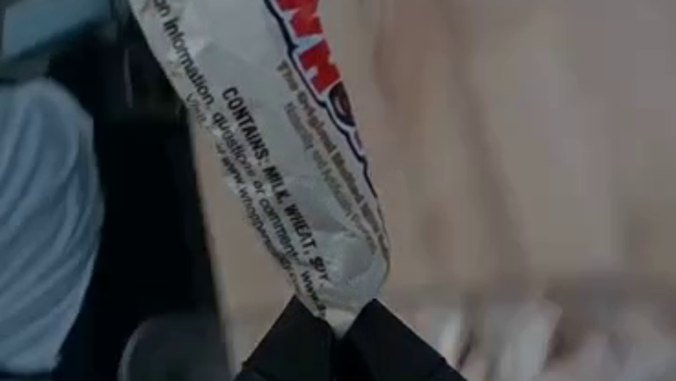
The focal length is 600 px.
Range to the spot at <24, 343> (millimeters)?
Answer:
580
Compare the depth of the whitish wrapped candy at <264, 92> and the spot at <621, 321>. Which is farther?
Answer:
spot at <621, 321>
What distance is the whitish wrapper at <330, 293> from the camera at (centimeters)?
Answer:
9.0
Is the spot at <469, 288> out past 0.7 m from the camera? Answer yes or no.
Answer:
No.
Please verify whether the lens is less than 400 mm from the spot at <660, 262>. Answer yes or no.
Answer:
Yes.
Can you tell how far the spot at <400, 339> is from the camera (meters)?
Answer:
0.082
